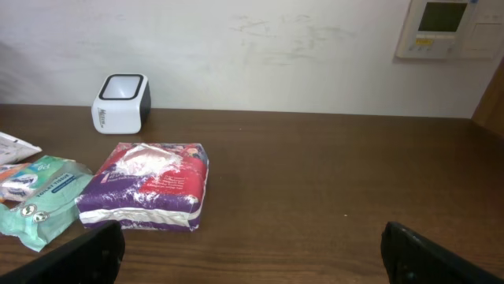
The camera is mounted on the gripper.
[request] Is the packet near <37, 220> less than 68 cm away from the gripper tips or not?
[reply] yes
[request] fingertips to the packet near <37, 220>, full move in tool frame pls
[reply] 22.4 cm to the left, 11.5 cm down, 13.4 cm forward
